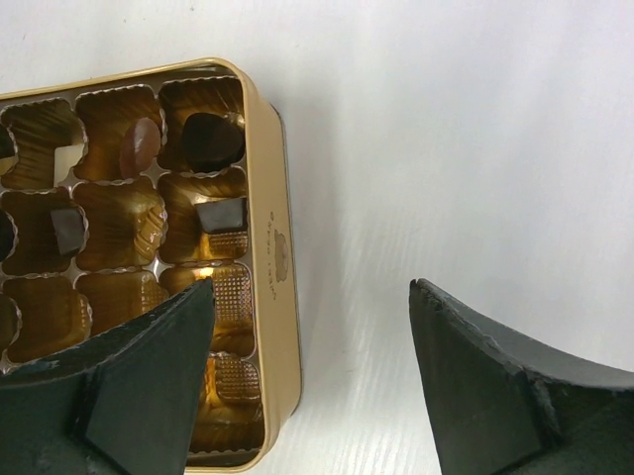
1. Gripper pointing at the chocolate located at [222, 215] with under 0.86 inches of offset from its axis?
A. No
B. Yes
A
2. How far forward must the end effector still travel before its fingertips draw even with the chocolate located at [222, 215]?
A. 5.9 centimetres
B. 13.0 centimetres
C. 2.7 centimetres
A
